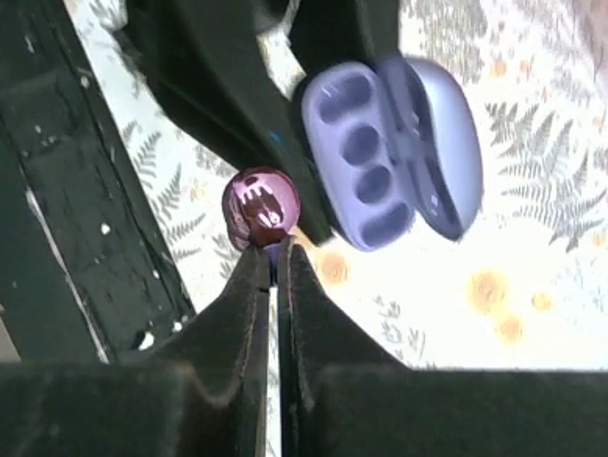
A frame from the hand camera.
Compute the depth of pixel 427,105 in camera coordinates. 0.169 m
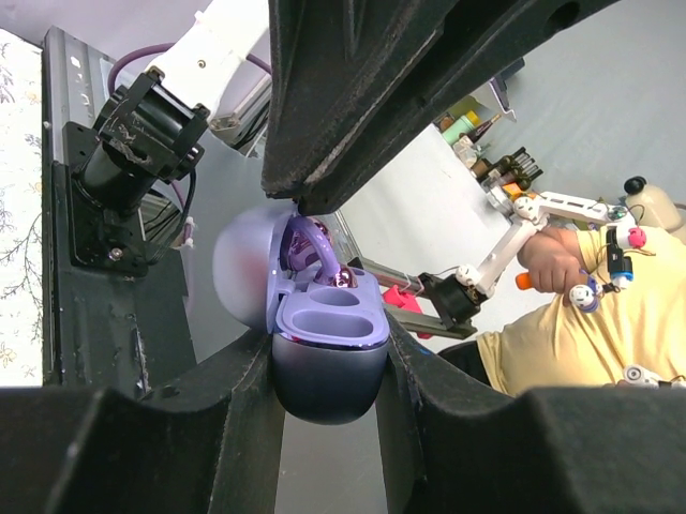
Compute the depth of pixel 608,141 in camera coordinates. 2.163 m
